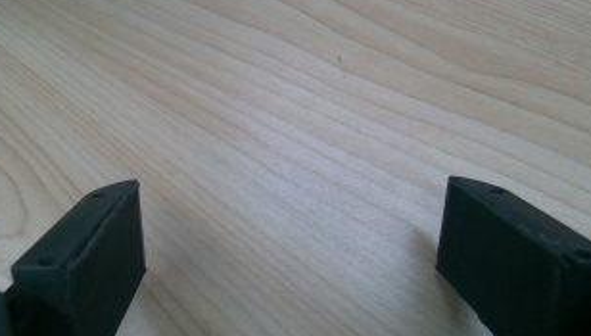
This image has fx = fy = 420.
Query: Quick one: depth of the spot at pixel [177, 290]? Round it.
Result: Estimated at 10 centimetres.
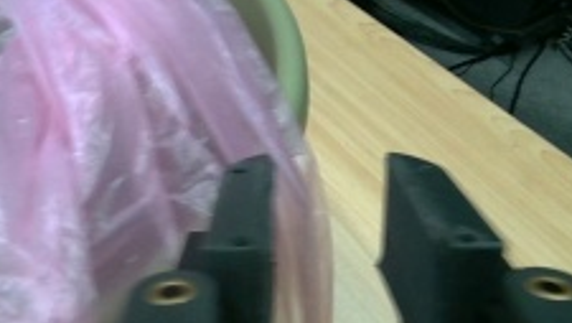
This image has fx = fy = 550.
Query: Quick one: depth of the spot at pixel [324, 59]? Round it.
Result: Estimated at 49 centimetres.
